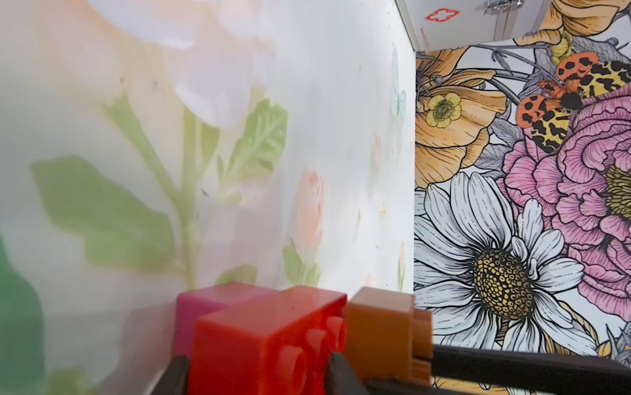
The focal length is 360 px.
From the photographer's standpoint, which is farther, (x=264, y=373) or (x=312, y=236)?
(x=312, y=236)

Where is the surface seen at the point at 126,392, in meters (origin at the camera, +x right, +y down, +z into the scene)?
(-0.048, 0.046, 0.087)

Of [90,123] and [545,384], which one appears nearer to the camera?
[90,123]

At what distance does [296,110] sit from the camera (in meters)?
0.180

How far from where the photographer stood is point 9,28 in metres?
0.057

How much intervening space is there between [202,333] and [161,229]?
0.101 feet

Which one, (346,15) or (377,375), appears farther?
(346,15)

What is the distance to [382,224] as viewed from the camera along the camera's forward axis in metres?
0.384

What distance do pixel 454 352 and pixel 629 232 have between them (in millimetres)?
599

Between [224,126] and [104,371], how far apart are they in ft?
0.255

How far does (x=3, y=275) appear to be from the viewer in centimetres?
5.9

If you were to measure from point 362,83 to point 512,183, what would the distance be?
45.0 centimetres

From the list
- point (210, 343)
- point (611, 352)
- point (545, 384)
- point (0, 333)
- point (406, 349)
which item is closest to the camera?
point (0, 333)

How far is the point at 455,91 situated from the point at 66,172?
2.302 ft

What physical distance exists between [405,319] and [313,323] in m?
0.030

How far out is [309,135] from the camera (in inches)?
7.79

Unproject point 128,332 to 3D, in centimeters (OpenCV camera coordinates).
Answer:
(-4.8, 3.2, 8.7)

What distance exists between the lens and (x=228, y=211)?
4.98 inches

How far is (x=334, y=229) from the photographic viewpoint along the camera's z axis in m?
0.240

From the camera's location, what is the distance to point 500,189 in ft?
2.133

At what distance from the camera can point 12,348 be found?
0.061 metres

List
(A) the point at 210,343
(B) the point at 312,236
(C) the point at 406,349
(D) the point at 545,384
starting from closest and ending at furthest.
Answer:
(A) the point at 210,343 < (C) the point at 406,349 < (D) the point at 545,384 < (B) the point at 312,236

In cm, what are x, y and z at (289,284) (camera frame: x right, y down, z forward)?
(-1.5, 3.9, 17.7)
